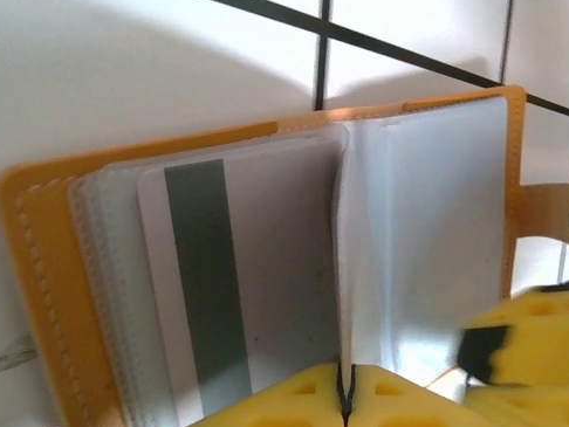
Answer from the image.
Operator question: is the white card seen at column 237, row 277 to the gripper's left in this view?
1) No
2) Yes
2) Yes
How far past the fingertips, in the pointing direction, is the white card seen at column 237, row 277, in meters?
0.018 m
